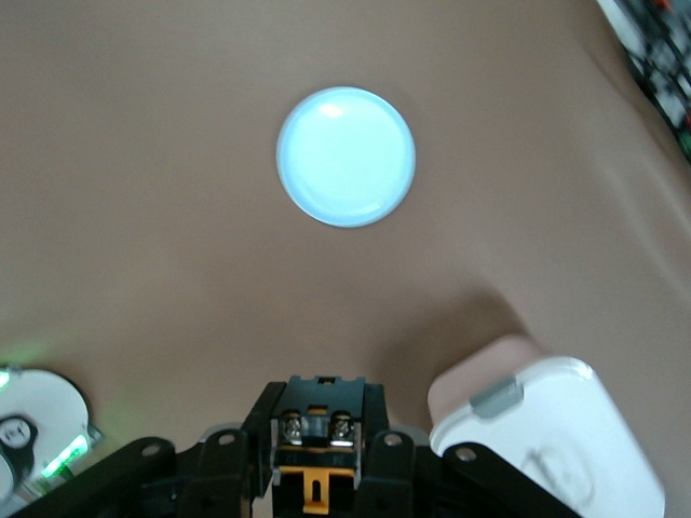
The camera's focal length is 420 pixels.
1. Is the orange switch at (316, 436) or is the spot at (370, 80) the farther one from the camera?
The spot at (370, 80).
2. How much is the distance from the orange switch at (316, 436) to the spot at (515, 377)? Roughly is fine.
45 centimeters.
3. Identify the one closer to the camera: the spot at (80, 95) or the spot at (157, 424).
The spot at (80, 95).
4. How far into the scene is the spot at (25, 322), counting from the camera? Roughly is fine.
64 centimeters.
5. What distance is the spot at (139, 399) from the camera at? Roughly is fine.
68 centimeters.
6. Where along the depth axis is the spot at (515, 377), counting from the camera? Roughly is fine.
52 centimeters.
